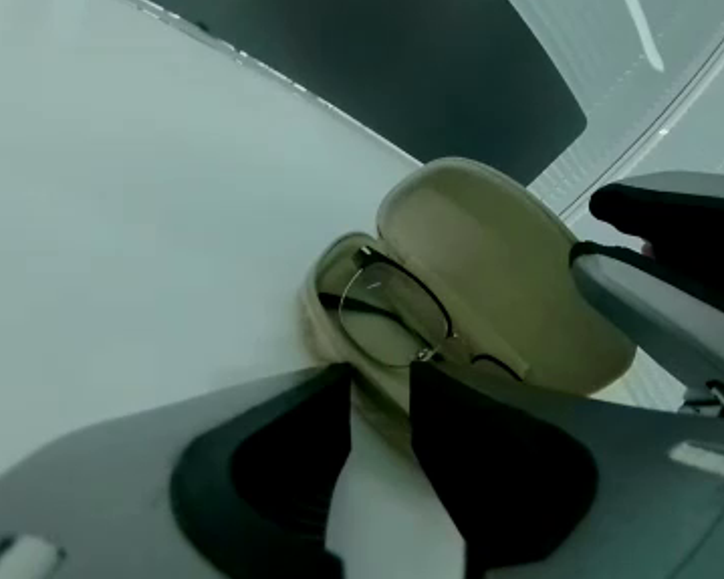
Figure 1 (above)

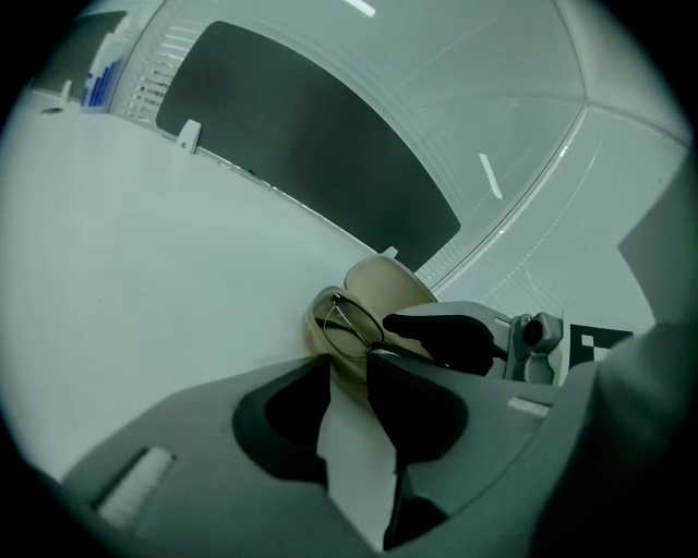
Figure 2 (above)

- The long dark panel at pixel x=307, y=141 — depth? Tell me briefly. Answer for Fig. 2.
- Looks like 24.2 cm.
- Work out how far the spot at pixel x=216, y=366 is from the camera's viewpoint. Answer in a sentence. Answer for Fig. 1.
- I'd say 11.7 cm.
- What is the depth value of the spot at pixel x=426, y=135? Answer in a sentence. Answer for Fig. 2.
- I'd estimate 29.0 cm.
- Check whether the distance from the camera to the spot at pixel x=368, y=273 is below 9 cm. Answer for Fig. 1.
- no
